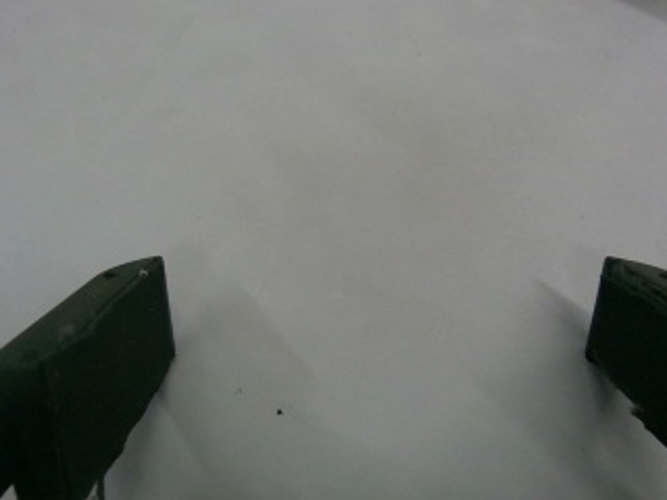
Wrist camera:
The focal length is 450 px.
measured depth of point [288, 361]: 0.098 m
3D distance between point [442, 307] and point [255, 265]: 0.045 m
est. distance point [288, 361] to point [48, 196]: 0.077 m
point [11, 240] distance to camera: 0.112 m
